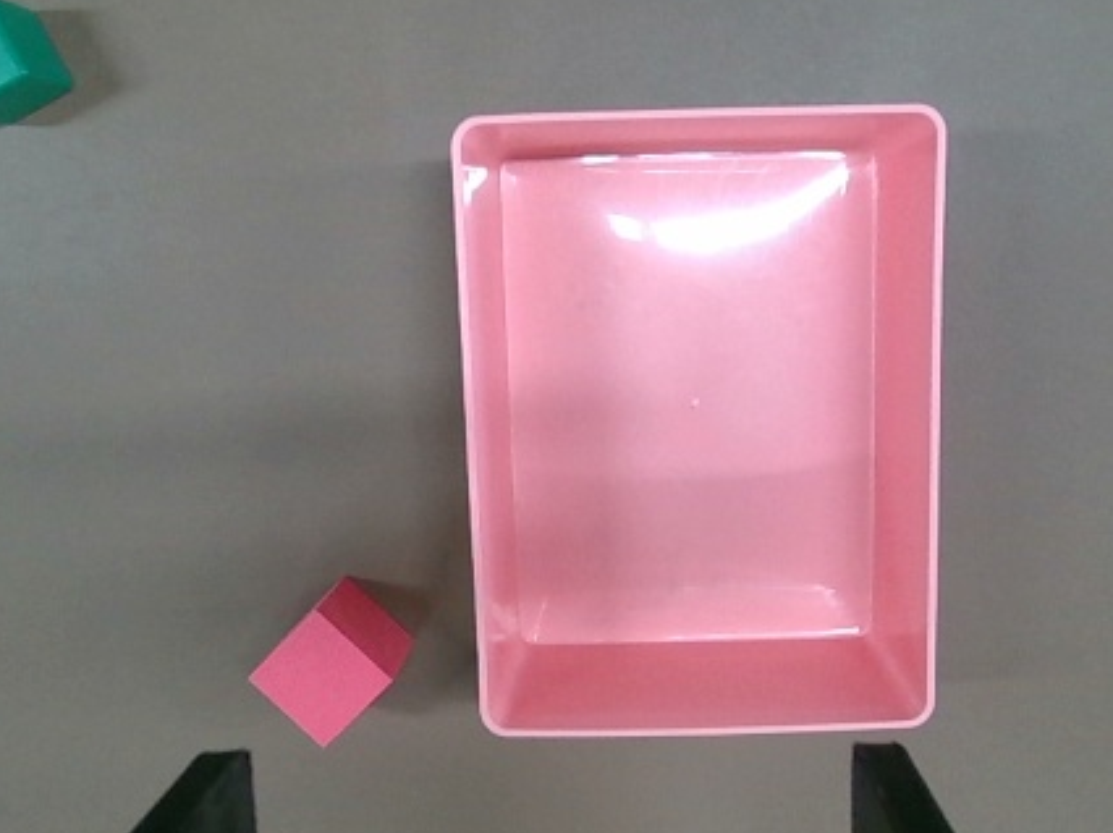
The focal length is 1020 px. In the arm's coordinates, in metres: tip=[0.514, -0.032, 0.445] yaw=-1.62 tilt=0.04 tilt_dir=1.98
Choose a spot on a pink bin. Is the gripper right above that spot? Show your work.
Pink bin: pixel (700, 292)
Going straight down, the gripper lands at: (623, 394)
Error right in the image: about 0.046 m
Error up in the image: about 0.060 m
Image right, in the arm's axes = (cos(yaw), sin(yaw)) = (cos(-1.62), sin(-1.62)) = (-0.049, -0.999)
Image up, in the arm's axes = (-sin(yaw), cos(yaw)) = (0.999, -0.049)
Move = error right * image right + error up * image up = 0.046 * (-0.049, -0.999) + 0.060 * (0.999, -0.049) = (0.058, -0.049) m
Target = tip + move = (0.514, -0.032) + (0.058, -0.049) = (0.572, -0.081) m
Length of the move = sqrt(0.058^2 + (-0.049)^2) = 0.076 m
Lined up (within 0.02 m)? 0.076 >= 0.02, so no
